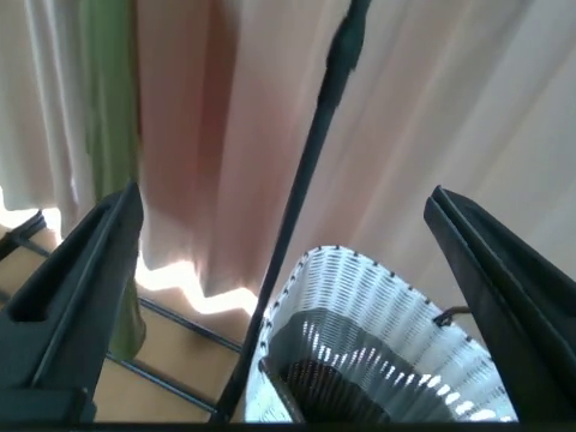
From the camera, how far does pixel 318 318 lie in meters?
0.79

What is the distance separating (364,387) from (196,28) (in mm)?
747

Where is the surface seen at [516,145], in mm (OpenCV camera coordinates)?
(372, -114, 661)

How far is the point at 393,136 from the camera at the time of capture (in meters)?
0.69

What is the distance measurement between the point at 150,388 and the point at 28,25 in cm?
77.4

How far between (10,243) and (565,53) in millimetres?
1243

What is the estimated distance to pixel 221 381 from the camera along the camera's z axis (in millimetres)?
893

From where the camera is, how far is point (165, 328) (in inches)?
37.09

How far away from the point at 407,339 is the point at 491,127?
38.1 centimetres

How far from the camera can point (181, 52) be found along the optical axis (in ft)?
2.19

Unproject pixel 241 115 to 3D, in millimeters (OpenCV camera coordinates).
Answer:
(-87, -188, 728)

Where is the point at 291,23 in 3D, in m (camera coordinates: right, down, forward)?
(0.004, -0.300, 0.608)

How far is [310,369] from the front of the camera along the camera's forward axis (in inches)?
33.13

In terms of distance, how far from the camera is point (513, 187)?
716mm

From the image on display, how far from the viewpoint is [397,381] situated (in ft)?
2.44

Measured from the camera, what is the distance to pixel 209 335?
0.96 meters

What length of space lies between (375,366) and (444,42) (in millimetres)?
580

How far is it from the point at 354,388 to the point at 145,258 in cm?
62.3
